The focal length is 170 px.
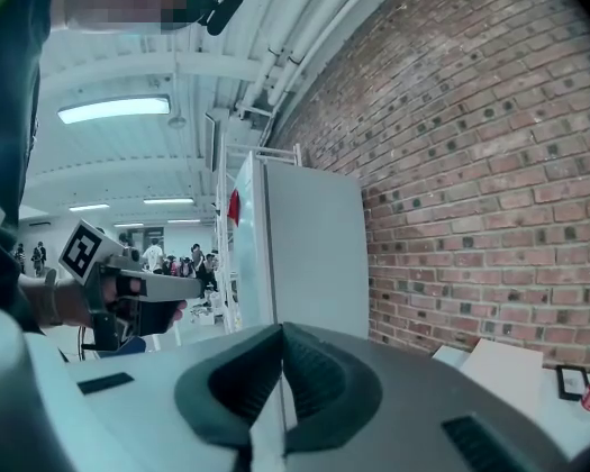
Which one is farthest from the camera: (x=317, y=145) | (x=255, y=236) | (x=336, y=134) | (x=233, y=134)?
(x=233, y=134)

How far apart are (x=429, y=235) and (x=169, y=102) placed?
2.022 metres

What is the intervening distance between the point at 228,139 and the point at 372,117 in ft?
5.670

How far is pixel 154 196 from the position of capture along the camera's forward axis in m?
3.295

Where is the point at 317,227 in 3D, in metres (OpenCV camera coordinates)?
(0.089, -0.033, 0.665)

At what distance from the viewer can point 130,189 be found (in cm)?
282.4

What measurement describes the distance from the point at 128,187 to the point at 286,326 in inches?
183.90

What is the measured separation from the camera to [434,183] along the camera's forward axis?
0.552 meters

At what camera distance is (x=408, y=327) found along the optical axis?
0.639 meters

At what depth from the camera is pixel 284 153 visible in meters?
1.270

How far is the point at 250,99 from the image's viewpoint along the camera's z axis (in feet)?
4.215

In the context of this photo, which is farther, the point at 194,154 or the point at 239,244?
the point at 194,154

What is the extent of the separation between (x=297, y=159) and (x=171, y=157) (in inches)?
95.38

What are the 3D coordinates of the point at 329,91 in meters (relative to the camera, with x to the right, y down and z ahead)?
(0.267, -1.042, 1.010)

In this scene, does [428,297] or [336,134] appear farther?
[336,134]

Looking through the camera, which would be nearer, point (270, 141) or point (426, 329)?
point (426, 329)

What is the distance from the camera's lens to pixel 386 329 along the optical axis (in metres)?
0.742

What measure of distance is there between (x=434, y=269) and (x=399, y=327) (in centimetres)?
32.5

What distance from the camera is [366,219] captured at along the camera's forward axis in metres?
0.866

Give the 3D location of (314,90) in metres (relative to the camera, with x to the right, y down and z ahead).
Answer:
(0.177, -1.209, 1.165)

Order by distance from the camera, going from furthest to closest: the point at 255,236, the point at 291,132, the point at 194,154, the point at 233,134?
1. the point at 194,154
2. the point at 233,134
3. the point at 291,132
4. the point at 255,236

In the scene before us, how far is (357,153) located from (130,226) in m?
5.207

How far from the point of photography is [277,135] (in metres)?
1.867
